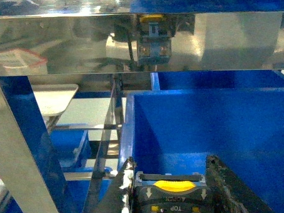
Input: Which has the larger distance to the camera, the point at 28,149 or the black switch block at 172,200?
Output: It would be the point at 28,149.
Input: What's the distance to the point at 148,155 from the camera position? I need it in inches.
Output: Approximately 23.9 in.
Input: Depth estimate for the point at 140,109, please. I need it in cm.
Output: About 54.9 cm.
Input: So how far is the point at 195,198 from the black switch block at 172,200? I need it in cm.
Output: Looks like 0.8 cm.
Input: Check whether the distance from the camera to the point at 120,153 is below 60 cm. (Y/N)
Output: Y.
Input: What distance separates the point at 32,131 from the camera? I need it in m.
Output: Somewhere near 0.207 m.
